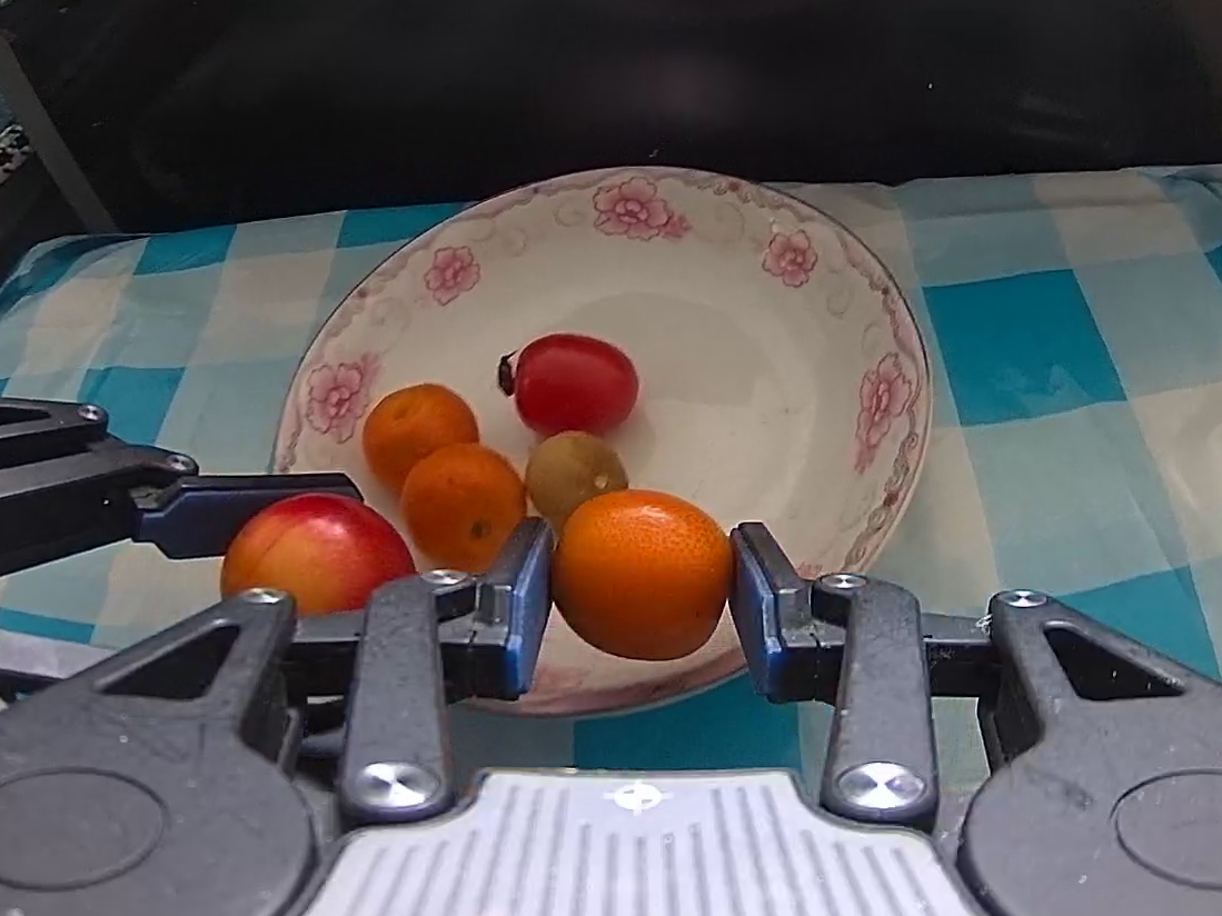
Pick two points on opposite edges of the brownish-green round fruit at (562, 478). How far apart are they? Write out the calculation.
True span ≈ 2.4 cm
Edges: (531, 498), (611, 448)
Apparent span = √((611 - 531)² + (498 - 448)²) = 94 px
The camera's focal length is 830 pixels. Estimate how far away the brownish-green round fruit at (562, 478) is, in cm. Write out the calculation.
Distance = focal length · true span / apparent span = 830 · 2.4 / 94 = 21.2 cm
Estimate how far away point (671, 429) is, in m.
0.240
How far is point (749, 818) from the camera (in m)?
0.051
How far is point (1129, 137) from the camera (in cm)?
26.8
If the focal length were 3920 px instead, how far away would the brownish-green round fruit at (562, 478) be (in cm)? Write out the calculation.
Distance = focal length · true span / apparent span = 3920 · 2.4 / 94 = 100.1 cm
